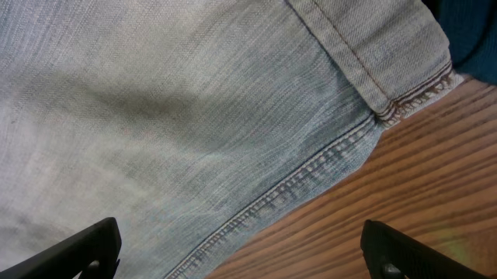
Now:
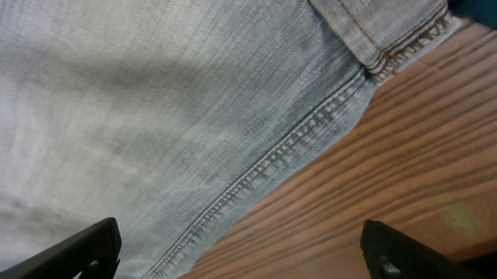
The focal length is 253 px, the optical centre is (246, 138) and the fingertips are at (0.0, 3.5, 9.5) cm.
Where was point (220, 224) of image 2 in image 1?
[223, 249]
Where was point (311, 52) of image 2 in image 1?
[325, 96]
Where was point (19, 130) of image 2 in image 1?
[36, 150]
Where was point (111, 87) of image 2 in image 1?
[134, 117]
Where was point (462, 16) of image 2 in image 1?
[464, 74]
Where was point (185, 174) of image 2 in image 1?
[195, 200]
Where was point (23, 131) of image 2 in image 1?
[41, 151]
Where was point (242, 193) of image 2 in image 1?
[249, 221]
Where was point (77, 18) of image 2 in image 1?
[108, 53]
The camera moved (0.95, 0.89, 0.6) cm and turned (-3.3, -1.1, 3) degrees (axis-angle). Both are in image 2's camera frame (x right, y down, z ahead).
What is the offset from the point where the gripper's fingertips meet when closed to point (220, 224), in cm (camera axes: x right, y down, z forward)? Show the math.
Same point in image 1: (223, 249)
Lens distortion: small
Corrected for the turn = (223, 249) rotated by (3.3, 1.1, -3) degrees = (234, 233)
Disparity in x = 234 - 220 = 14 px
Pixels from centre = 234 - 246 = -12 px
Depth = (focal length * move right - pixels from centre * move ahead) / disparity = (253 * 0.95 - (-12) * 0.6) / 14 = (240.35 - (-7.2)) / 14 = 247.55 / 14 = 17.7 cm
Right of the camera = (x - centre x) * depth / focal length = (220 - 246) * 17.7 / 253 = -1.8 cm
Down from the camera = (y - centre y) * depth / focal length = (224 - 138) * 17.7 / 253 = 6.0 cm
Offset = (right, down, depth) - fingertips = (-1.8, 6.0, 17.7) - (0.0, 3.5, 9.5) = (-1.8, 2.5, 8.2) cm
Is that point where the fingertips would close? no
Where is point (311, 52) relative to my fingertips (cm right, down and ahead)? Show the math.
Same point in image 1: (325, 96)
Lens distortion: small
Corrected for the turn = (325, 96) rotated by (3.3, 1.1, -3) degrees = (329, 76)
Disparity in y = 76 - 52 = 24 px
Pixels from centre = 76 - 138 = -62 px
Depth = (focal length * move down - pixels from centre * move ahead) / disparity = (253 * 0.89 - (-62) * 0.6) / 24 = (225.17 - (-37.2)) / 24 = 262.37 / 24 = 10.9 cm
Right of the camera = (x - centre x) * depth / focal length = (311 - 246) * 10.9 / 253 = 2.8 cm
Down from the camera = (y - centre y) * depth / focal length = (52 - 138) * 10.9 / 253 = -3.7 cm
Offset = (right, down, depth) - fingertips = (2.8, -3.7, 10.9) - (0.0, 3.5, 9.5) = (2.8, -7.2, 1.4) cm
Is that point where the fingertips would close? no
